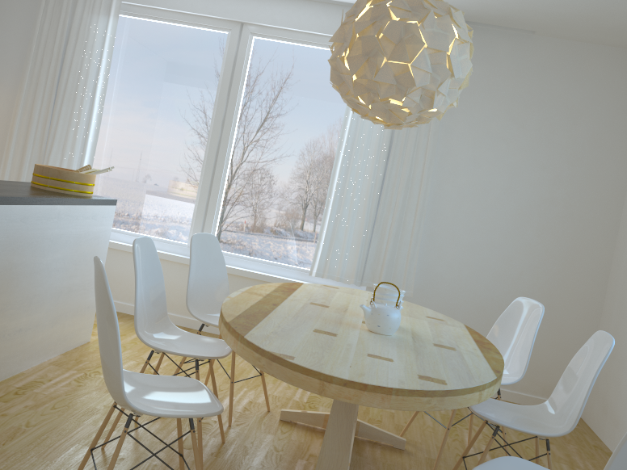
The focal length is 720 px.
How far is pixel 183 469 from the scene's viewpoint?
270 centimetres

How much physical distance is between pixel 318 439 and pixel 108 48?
11.8 ft

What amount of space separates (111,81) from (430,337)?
150 inches

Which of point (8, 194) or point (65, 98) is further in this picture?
point (65, 98)

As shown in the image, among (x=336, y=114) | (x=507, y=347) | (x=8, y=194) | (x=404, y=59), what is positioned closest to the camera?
(x=404, y=59)

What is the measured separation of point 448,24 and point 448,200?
8.59 ft

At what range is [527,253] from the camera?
212 inches

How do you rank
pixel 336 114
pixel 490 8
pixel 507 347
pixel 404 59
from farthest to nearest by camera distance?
pixel 336 114
pixel 490 8
pixel 507 347
pixel 404 59

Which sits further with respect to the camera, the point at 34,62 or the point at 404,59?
the point at 34,62

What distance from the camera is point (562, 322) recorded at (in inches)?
211

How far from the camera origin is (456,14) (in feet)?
9.83

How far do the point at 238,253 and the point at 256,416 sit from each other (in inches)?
78.8

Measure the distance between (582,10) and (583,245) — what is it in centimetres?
171

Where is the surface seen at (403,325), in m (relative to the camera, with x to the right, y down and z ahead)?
(0.41, 0.41, 3.29)

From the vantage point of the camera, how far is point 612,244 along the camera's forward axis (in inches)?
209

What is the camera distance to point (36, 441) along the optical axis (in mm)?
2996

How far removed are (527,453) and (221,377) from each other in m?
1.85

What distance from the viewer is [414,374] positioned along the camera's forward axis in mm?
2369

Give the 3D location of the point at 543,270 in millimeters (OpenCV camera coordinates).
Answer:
(1691, 261, 5371)

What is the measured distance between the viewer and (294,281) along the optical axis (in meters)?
5.52

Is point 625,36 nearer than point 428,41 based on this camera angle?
No

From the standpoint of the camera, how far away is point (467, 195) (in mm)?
5406

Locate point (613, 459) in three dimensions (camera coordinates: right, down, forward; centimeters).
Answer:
(82, 61, 204)
